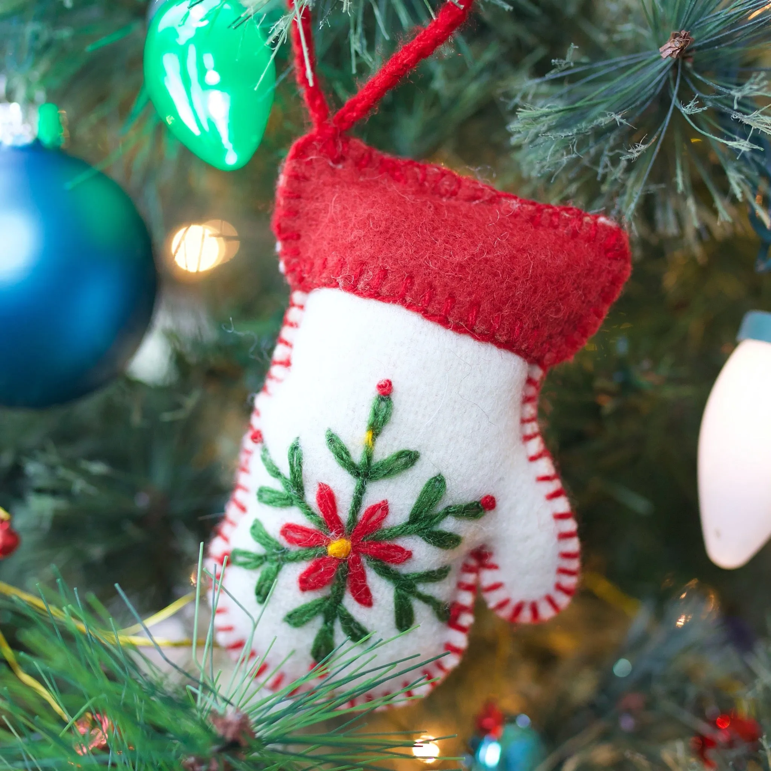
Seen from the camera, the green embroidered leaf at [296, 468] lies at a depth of 21.1cm.
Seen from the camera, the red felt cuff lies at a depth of 20.8cm.
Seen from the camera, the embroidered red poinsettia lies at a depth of 21.0cm.
